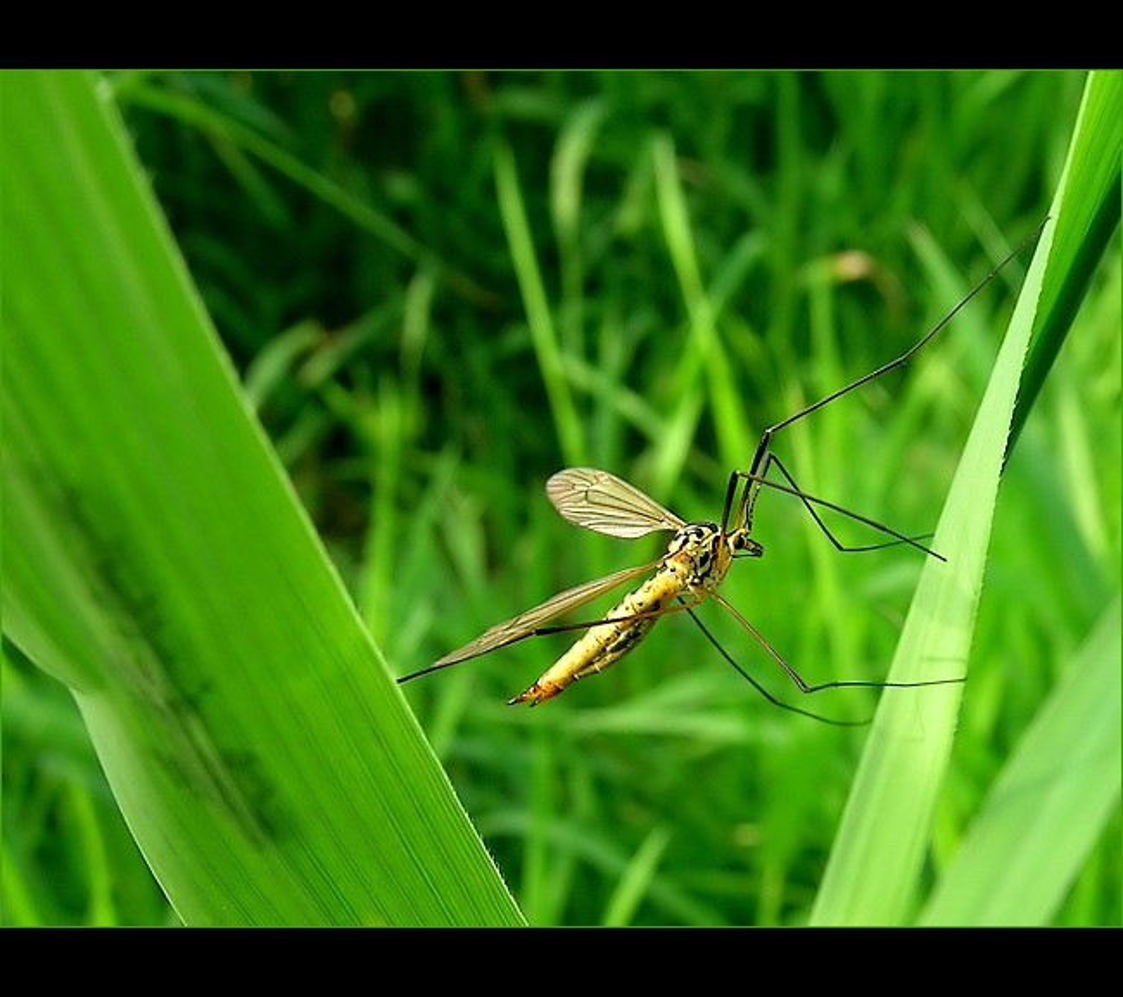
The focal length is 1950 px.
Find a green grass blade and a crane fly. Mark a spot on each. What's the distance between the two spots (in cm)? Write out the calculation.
Green grass blade: at (937, 648), depth: about 10.4 cm
Crane fly: at (678, 567), depth: about 13.3 cm
Difference across the image: about 1.2 cm
Depth difference = 13.3 - 10.4 = 2.9 cm
Total distance = sqrt(difference across the image^2 + depth difference^2) = sqrt(1.2^2 + 2.9^2) = 3.1 cm
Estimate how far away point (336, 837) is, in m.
0.09
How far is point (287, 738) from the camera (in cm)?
8.4
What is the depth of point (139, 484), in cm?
7.8
